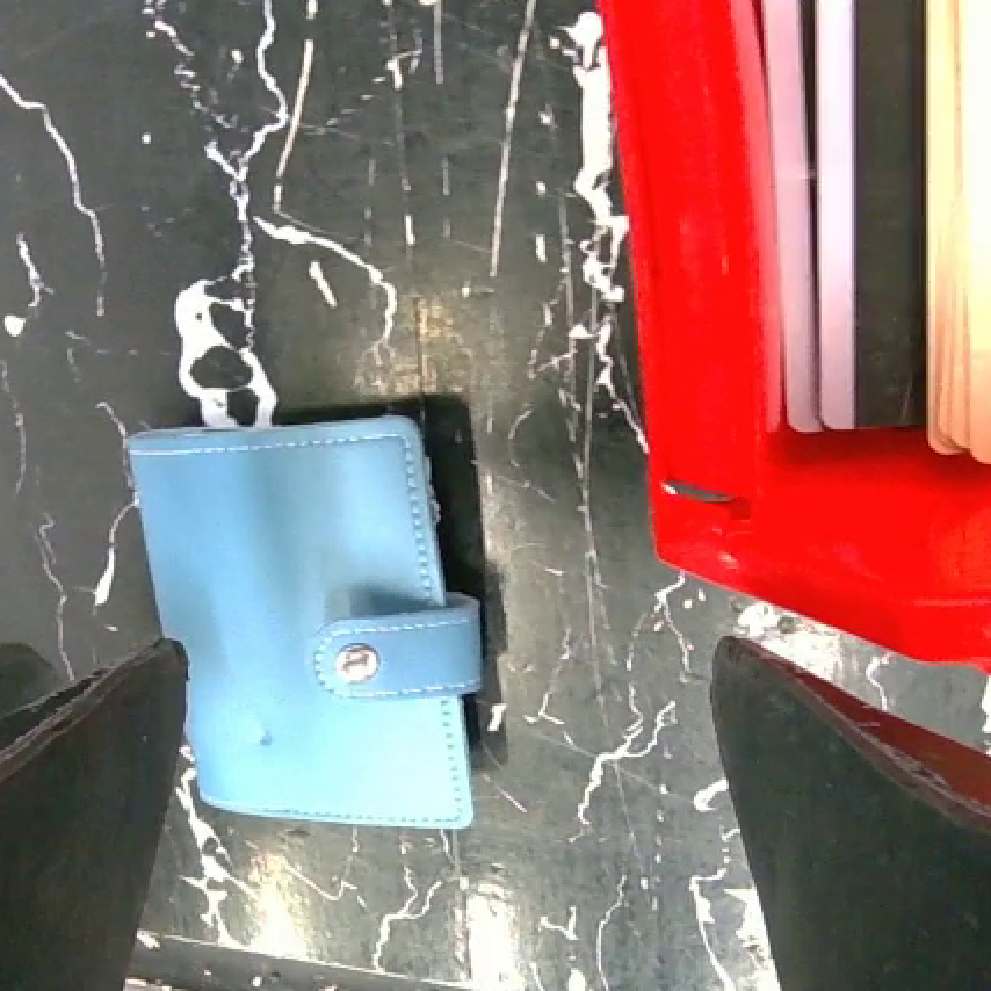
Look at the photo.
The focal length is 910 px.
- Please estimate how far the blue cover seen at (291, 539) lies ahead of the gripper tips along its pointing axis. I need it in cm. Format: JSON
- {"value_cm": 5.8}
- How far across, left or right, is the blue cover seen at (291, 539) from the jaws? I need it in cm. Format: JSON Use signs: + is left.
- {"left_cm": 3.8}
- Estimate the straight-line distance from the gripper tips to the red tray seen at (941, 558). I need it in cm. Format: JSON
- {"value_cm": 7.6}
